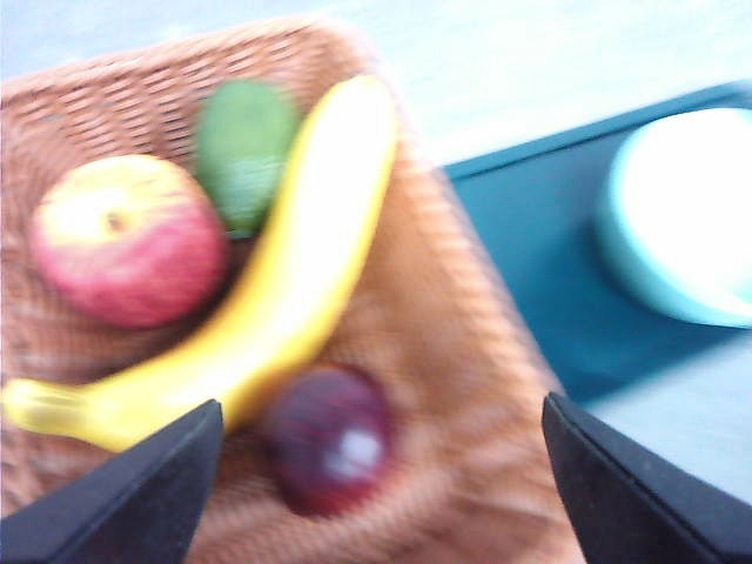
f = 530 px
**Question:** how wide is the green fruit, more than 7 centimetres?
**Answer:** No.

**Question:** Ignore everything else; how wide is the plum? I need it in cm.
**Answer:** 4.6

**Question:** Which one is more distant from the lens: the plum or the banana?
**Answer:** banana

